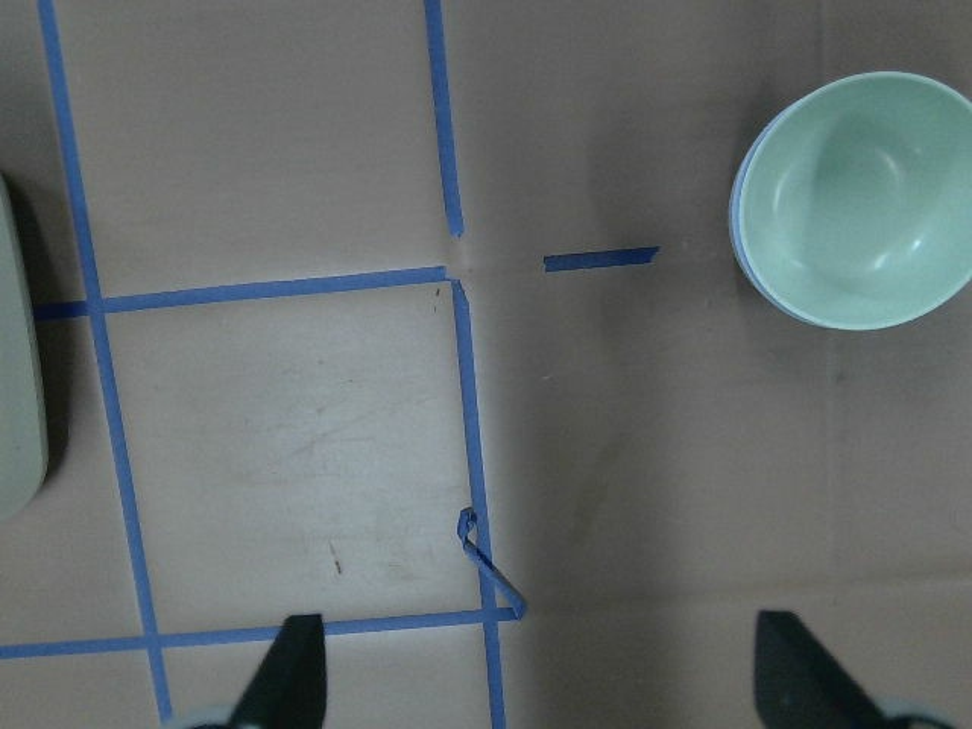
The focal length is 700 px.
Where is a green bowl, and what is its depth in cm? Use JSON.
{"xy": [858, 198], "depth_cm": 43.3}
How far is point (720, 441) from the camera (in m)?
0.472
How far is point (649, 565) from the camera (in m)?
0.486
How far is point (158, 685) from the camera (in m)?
0.504
